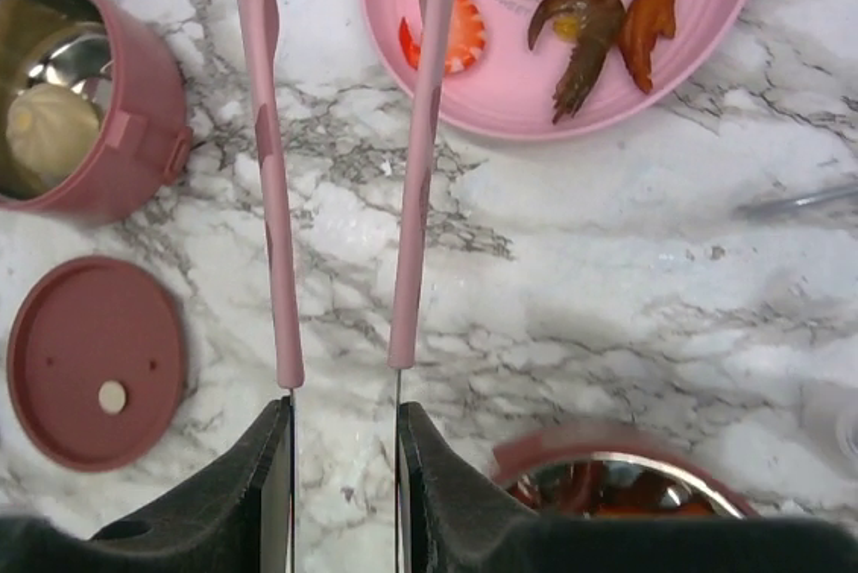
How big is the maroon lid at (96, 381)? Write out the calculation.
True size ≈ 14.2 cm
Endpoints: (96, 257), (96, 470)
Apparent size = 470 − 257 = 213 px
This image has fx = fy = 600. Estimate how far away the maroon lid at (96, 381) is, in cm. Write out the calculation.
Depth = focal length × true size / apparent size = 600 × 14.2 / 213 = 40.0 cm
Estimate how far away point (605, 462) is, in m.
0.304
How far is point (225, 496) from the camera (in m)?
0.086
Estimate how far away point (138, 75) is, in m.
0.338
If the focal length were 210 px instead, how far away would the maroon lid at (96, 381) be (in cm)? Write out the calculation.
Depth = focal length × true size / apparent size = 210 × 14.2 / 213 = 14.0 cm
